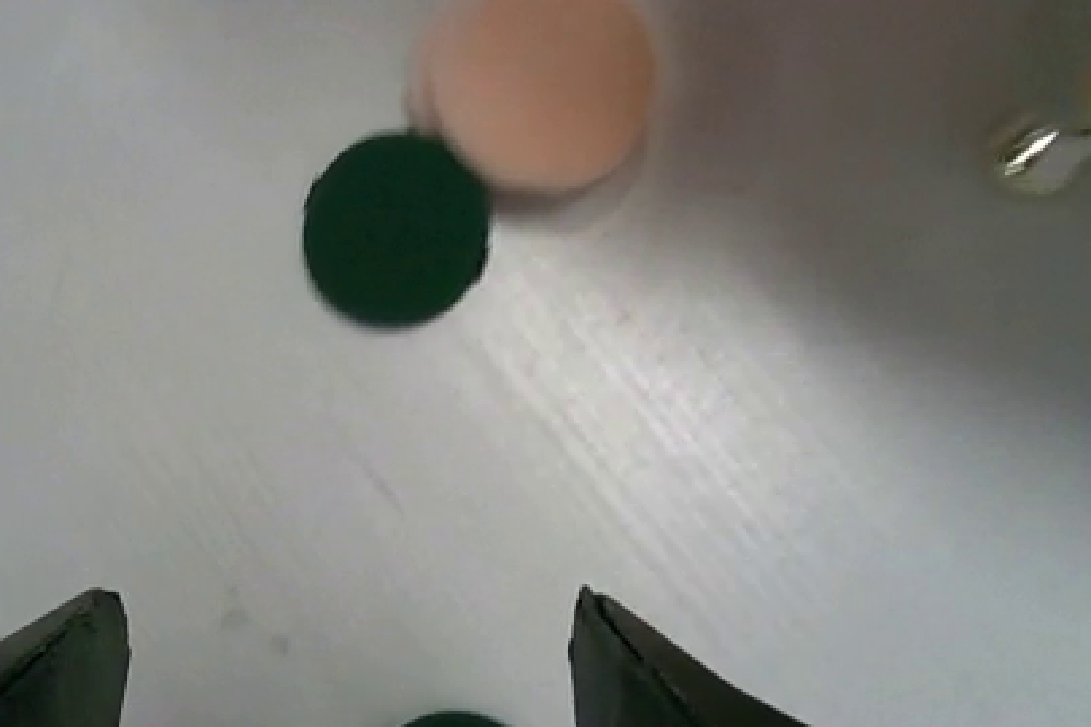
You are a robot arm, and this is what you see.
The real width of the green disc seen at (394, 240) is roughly 5 centimetres.
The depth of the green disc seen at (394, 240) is 29 centimetres.
